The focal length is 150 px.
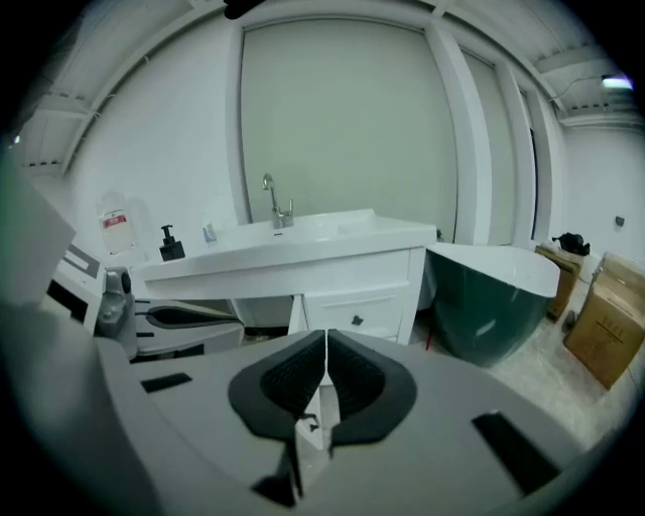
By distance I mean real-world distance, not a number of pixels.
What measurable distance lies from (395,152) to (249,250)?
1041 mm

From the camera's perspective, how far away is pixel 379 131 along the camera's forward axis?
0.786 meters

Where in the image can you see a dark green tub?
[494,302]

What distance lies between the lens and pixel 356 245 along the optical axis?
0.353 metres

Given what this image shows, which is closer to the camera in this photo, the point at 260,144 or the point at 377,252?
the point at 377,252

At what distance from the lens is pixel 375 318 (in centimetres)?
43.9

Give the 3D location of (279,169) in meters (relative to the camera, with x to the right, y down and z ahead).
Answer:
(-0.281, -0.527, 0.839)

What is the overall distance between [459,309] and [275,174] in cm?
118.8

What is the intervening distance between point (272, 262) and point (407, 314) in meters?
0.438

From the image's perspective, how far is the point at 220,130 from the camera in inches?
24.45

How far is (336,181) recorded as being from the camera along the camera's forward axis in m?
0.883

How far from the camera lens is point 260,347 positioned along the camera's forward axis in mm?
72

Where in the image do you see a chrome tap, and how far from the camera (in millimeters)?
(274,208), 722 millimeters

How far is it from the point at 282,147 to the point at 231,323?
3.268ft

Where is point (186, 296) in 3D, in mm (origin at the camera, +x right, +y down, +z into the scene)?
(-456, 133, 392)

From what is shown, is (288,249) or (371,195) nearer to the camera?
(288,249)

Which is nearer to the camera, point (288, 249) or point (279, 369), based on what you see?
point (279, 369)

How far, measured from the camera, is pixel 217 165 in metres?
0.689

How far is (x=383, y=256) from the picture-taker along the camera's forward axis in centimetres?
37.5
